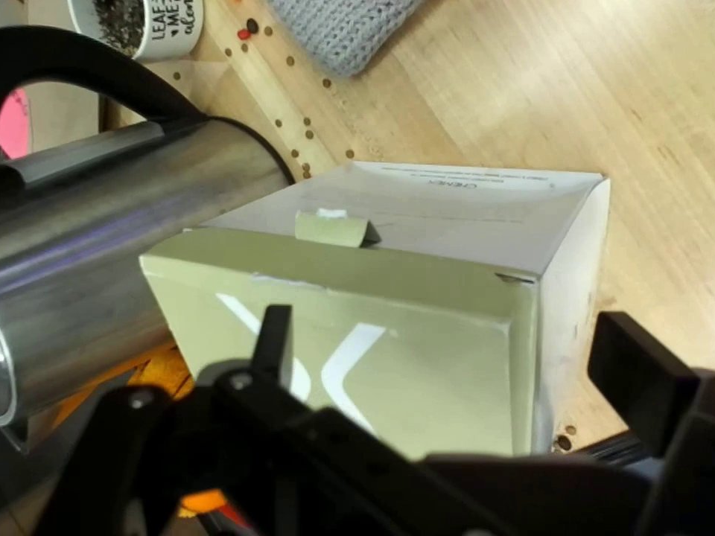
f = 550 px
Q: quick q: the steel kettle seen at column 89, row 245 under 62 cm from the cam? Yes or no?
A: yes
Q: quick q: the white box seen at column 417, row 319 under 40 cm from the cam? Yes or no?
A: yes
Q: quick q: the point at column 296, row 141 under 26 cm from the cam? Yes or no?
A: no
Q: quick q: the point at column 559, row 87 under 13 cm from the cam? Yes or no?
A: no
